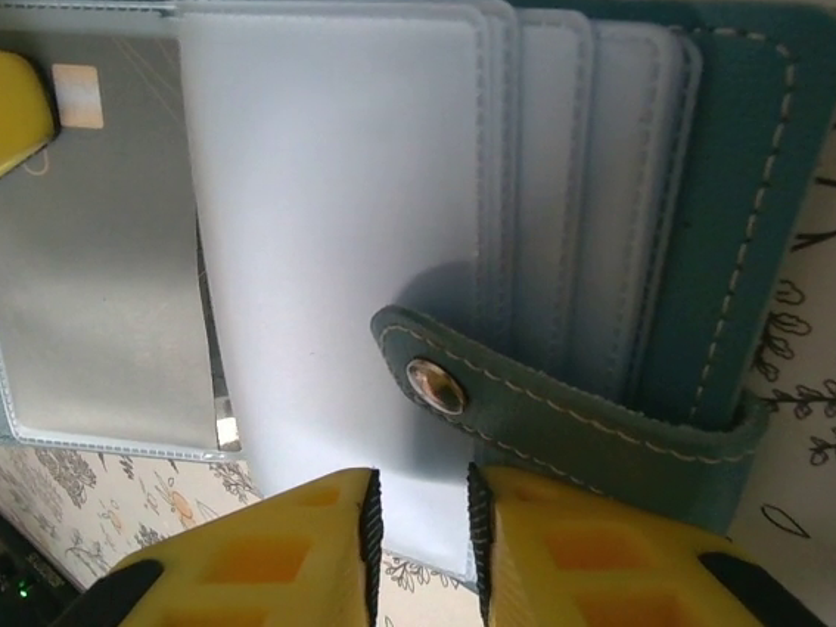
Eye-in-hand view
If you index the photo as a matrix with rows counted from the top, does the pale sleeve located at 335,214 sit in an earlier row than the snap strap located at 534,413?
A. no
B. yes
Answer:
B. yes
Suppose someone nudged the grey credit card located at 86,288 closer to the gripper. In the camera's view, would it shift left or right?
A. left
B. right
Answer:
B. right
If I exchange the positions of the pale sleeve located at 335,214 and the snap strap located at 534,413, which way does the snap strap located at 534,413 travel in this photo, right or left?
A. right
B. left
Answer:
B. left
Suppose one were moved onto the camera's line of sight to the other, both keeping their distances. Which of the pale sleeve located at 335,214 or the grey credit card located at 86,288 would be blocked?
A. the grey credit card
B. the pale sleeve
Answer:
A. the grey credit card
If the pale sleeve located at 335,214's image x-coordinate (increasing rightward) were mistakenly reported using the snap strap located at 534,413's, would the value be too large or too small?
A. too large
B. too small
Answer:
A. too large
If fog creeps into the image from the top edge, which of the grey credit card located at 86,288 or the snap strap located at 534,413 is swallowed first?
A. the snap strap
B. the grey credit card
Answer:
B. the grey credit card
